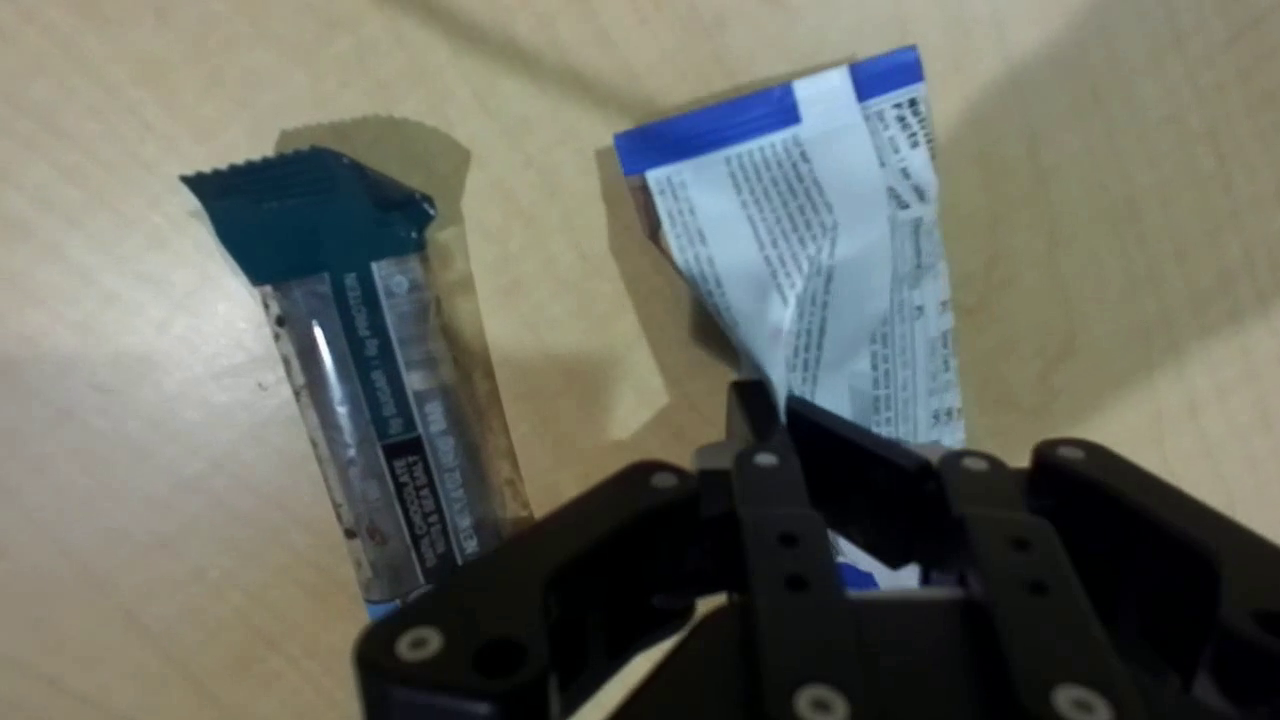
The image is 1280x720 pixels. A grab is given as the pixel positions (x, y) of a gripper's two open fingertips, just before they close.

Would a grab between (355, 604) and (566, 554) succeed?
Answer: No

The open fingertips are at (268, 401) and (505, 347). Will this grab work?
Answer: Yes

